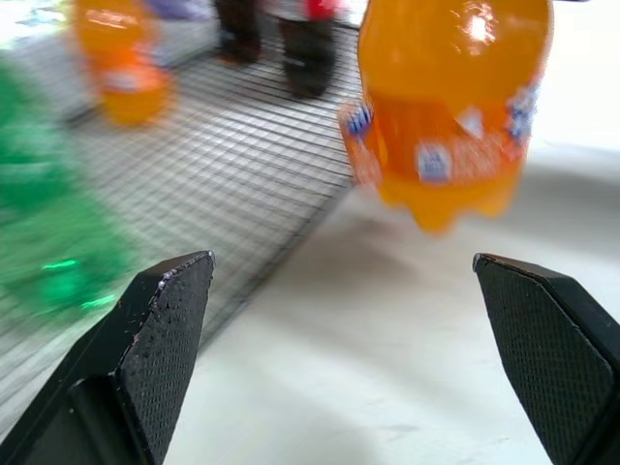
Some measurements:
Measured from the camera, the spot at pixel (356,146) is 15.1cm away.
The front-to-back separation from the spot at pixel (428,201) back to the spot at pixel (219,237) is 8.8cm.
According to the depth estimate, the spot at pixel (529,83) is 12.3cm from the camera.
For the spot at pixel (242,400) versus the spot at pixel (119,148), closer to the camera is the spot at pixel (242,400).
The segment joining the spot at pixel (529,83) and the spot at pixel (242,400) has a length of 16.0cm.
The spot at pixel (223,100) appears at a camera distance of 36.2cm.
